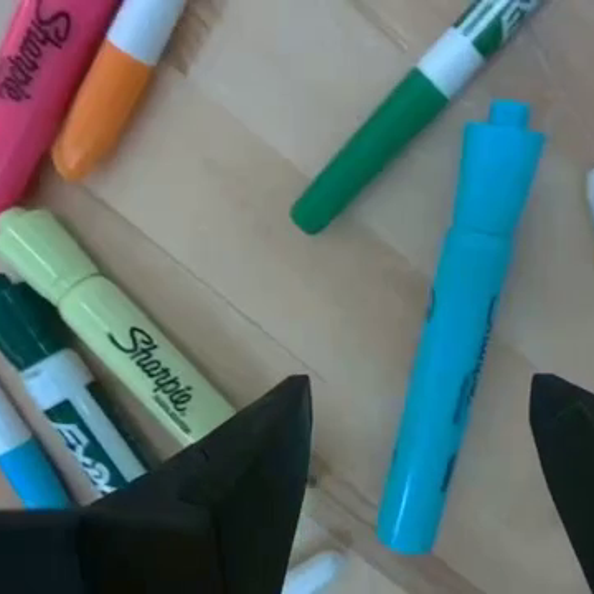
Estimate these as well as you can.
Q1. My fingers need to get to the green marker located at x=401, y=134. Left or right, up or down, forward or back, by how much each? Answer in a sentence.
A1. Relative to the gripper's fingertips, the green marker located at x=401, y=134 is positioned 0.3 cm left, 4.8 cm up and 3.8 cm forward.

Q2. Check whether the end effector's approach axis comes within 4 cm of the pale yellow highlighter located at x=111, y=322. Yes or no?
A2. no

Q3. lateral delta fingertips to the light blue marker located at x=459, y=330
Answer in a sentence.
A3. With respect to the gripper tips, the lateral displacement of the light blue marker located at x=459, y=330 is 1.1 cm right.

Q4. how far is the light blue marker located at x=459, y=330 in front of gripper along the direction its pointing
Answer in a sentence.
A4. In the pointing direction, the distance still to close between the jaws and the light blue marker located at x=459, y=330 is 2.4 cm.

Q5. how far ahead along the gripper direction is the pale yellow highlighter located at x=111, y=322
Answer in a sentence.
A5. Looking down the gripper's axis, the fingertips are behind the pale yellow highlighter located at x=111, y=322 by 4.2 cm.

